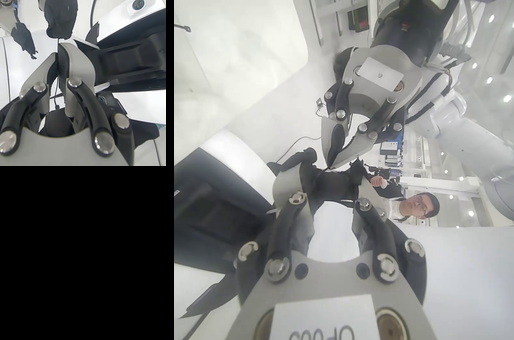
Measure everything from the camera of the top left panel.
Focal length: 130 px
1. Depth of the spot at pixel <20, 58> from the viewer?
A: 267mm B: 567mm C: 1204mm
A: 267mm
2. How much distance separates the camera from the spot at pixel <124, 22>?
A: 205mm B: 622mm C: 297mm D: 430mm
B: 622mm
3. What's the depth to the spot at pixel <11, 66>?
A: 257mm B: 566mm
A: 257mm
4. Depth estimate for the spot at pixel <28, 99>, please.
A: 168mm B: 17mm C: 79mm D: 37mm
C: 79mm
